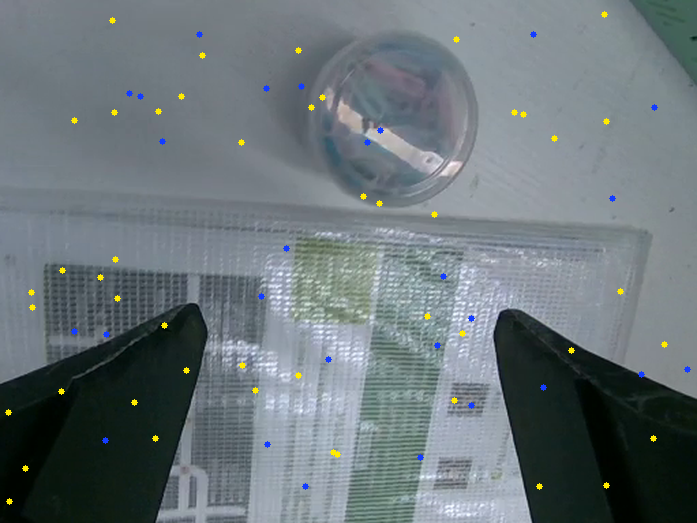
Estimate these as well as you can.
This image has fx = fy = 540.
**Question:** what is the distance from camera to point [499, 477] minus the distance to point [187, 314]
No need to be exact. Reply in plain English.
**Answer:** Depth-wise, point [499, 477] exceeds point [187, 314] by 15 cm.

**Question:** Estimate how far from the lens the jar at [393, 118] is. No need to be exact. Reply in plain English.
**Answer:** The jar at [393, 118] sits 18 cm from the camera.

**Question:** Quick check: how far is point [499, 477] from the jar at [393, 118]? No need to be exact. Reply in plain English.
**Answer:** The segment joining point [499, 477] and the jar at [393, 118] has a length of 22 cm.

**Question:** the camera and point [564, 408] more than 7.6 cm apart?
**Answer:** yes

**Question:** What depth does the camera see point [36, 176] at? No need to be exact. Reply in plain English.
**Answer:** The distance from the camera to point [36, 176] is 22 cm.

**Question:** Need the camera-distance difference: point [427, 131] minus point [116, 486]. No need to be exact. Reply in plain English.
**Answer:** The distance from the camera to point [427, 131] exceeds that to point [116, 486] by 9 cm.

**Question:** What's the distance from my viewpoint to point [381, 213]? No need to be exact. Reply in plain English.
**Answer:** Point [381, 213] has a depth from the camera of 24 cm.

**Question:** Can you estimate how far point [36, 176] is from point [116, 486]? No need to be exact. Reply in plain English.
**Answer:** The vector from point [116, 486] to point [36, 176] has a length of 16 cm.

